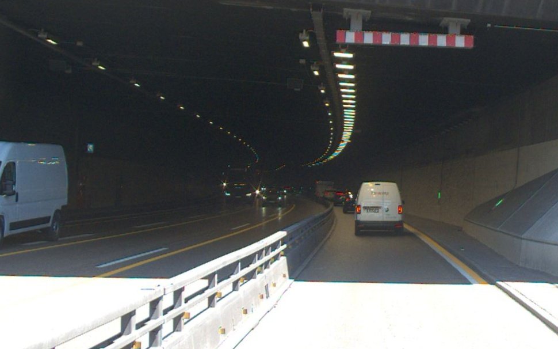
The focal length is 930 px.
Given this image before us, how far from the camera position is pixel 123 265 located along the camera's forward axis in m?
18.7

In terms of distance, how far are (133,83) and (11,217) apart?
13933 millimetres

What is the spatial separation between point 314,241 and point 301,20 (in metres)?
5.13

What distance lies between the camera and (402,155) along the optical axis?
69.2 metres

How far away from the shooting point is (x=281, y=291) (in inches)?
551

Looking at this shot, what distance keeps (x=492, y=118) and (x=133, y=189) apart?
126 ft

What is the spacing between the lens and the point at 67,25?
2475 cm

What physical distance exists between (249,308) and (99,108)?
44171 millimetres

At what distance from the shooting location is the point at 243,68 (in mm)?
30493

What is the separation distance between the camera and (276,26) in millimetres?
22589

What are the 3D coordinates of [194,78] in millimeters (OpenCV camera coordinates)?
(-2991, -3296, 34190)

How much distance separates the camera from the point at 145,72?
1333 inches

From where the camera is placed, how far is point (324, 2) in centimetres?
1941

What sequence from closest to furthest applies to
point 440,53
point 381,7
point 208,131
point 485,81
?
1. point 381,7
2. point 440,53
3. point 485,81
4. point 208,131

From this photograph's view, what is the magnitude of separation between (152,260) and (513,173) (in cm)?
1545

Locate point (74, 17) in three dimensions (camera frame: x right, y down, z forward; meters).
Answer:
(-5.00, -3.68, 23.82)

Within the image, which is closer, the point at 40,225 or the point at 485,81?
the point at 40,225

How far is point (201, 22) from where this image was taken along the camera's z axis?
22.8 m

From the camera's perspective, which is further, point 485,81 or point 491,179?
point 491,179

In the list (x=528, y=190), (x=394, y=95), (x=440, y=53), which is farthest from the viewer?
(x=394, y=95)

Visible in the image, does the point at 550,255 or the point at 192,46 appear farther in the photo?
the point at 192,46

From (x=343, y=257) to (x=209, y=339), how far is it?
13395mm

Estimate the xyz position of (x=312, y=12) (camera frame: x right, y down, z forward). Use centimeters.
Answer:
(72, -327, 1979)
